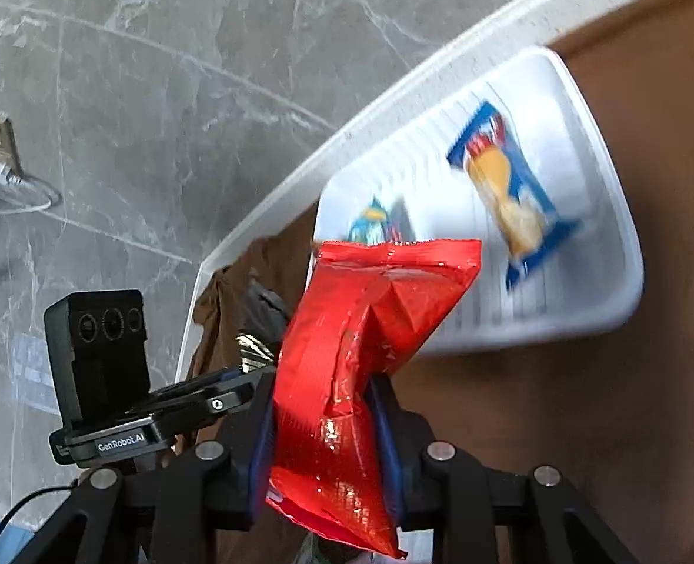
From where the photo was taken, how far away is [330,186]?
37.1cm

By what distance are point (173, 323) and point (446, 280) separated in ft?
2.020

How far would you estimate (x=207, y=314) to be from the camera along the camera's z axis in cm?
60.5

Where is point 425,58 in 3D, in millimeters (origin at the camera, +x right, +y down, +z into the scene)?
(65, -176, 241)

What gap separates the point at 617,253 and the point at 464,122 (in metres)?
0.169

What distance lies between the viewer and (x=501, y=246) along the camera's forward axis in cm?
21.7

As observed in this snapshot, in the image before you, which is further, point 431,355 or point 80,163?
point 80,163

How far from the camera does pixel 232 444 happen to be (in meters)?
0.079

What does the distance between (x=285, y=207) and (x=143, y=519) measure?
0.411 meters

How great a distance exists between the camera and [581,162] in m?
0.175

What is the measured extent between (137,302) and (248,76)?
0.682ft

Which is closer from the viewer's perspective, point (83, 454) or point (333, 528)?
point (333, 528)

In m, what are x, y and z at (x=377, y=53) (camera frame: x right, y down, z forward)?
(0.027, -0.179, 0.242)

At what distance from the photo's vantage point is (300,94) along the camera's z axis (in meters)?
0.289

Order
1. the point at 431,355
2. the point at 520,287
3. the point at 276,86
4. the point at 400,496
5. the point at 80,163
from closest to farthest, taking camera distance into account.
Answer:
1. the point at 400,496
2. the point at 520,287
3. the point at 431,355
4. the point at 276,86
5. the point at 80,163

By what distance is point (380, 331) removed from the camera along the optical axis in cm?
11.3

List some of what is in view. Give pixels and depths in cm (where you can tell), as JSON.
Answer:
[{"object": "red snack bag", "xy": [363, 354], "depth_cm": 10.7}, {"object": "brown cloth", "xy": [674, 413]}, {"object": "tray", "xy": [610, 213], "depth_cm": 14.0}]

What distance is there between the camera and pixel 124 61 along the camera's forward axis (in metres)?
0.234
